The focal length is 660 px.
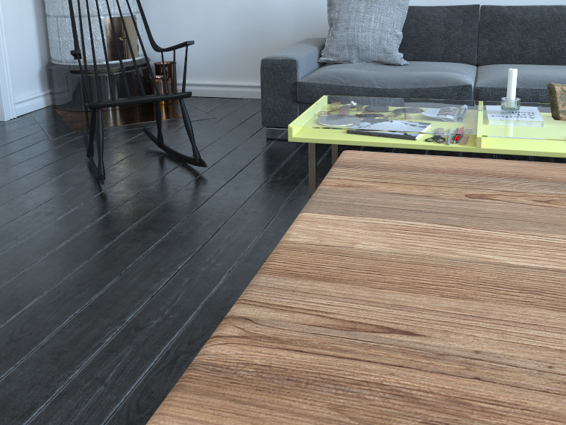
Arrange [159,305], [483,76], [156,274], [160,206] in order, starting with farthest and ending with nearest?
[483,76]
[160,206]
[156,274]
[159,305]

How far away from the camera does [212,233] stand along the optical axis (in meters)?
2.56

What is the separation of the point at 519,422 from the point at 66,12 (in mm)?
4598

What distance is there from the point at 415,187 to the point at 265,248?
1.59 meters

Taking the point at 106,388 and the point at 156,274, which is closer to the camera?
the point at 106,388

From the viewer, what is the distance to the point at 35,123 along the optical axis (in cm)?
437

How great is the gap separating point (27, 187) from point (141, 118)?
1433mm

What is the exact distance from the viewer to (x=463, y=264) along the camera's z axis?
0.66 meters

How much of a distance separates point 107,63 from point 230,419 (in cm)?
328

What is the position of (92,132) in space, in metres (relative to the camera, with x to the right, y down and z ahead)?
(-1.00, -0.42, 3.39)

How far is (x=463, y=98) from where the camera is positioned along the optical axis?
341cm

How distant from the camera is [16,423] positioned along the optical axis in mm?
1553

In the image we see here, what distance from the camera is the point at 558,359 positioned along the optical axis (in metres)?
0.51

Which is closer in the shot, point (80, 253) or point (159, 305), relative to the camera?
point (159, 305)

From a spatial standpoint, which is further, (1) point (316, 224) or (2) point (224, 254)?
(2) point (224, 254)

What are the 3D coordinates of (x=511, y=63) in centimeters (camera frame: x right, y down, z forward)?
(140, -91, 397)

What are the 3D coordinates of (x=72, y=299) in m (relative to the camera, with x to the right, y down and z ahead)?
(-0.66, 0.27, 2.09)

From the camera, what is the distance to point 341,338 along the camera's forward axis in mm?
540

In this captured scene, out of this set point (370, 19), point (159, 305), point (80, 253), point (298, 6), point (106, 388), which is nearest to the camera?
point (106, 388)

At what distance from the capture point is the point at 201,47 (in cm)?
498

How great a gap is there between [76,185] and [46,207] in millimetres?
298

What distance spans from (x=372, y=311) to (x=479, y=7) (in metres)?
3.85

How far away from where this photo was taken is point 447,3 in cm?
436
